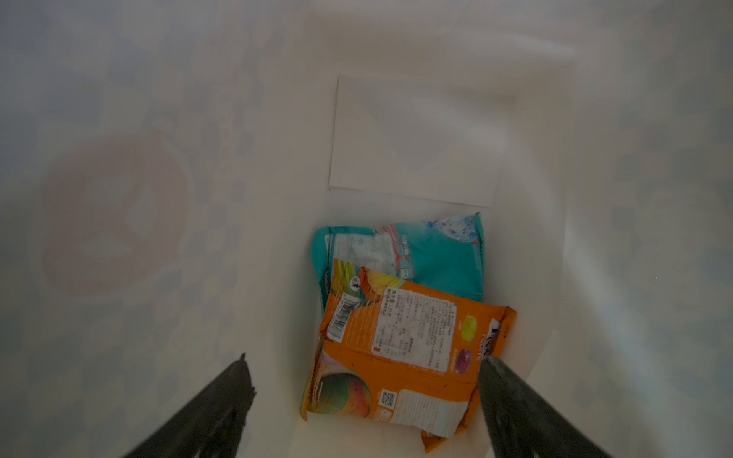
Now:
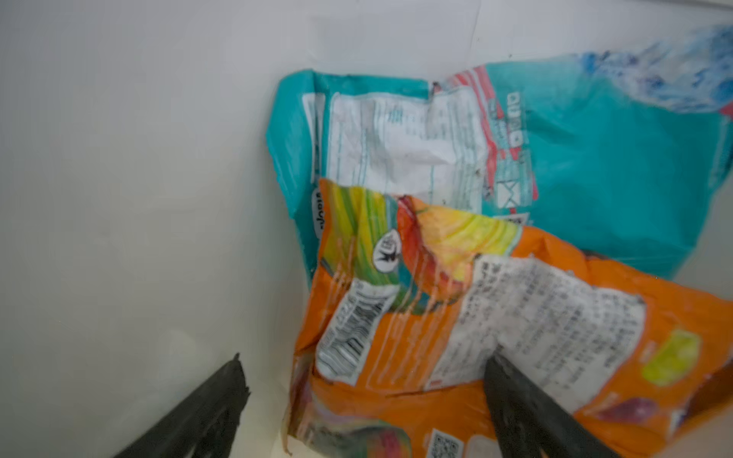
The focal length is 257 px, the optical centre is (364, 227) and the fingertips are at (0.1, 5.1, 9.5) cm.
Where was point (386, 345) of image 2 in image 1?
[353, 321]
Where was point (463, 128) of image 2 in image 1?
[386, 247]
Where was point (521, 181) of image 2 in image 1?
[409, 268]
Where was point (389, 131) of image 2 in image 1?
[358, 248]
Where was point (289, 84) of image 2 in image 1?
[320, 231]
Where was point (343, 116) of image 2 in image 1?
[339, 241]
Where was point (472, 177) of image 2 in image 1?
[390, 266]
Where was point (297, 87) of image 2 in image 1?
[322, 232]
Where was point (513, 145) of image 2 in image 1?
[405, 254]
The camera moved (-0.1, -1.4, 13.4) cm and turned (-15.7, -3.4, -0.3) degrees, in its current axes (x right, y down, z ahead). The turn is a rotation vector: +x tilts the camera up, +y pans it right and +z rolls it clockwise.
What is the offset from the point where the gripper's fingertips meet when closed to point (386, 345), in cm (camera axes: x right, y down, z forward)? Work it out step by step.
Match in image 1: (353, 321)
Lens distortion: small, but non-square pixels can throw off triangulation
Depth by eye ~ 7.4 cm
Right of the camera ~ 0.6 cm
Down from the camera ~ 3.2 cm
Offset = (right, down, depth) - fingertips = (0.6, 3.2, 7.4) - (0.1, 5.1, 9.5) = (0.5, -1.9, -2.1) cm
Between the fingers? no
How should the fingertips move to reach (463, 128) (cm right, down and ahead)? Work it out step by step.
Match in image 1: (386, 247)
Lens distortion: small
Corrected for the turn = (386, 247) rotated by (15.7, 3.4, 0.3) degrees = (402, 176)
Shift in x = 402 - 463 = -61 px
Pixels from centre = 402 - 364 = 38 px
Depth = (focal length * move right - pixels from centre * move ahead) / shift = (257 * (-0.1) - 38 * 13.4) / (-61) = (-25.7 - 509.2) / (-61) = -534.9 / (-61) = 8.8 cm
Right of the camera ~ 3.4 cm
Down from the camera ~ -3.2 cm
Offset = (right, down, depth) - fingertips = (3.4, -3.2, 8.8) - (0.1, 5.1, 9.5) = (3.3, -8.3, -0.7) cm
Between the fingers? no
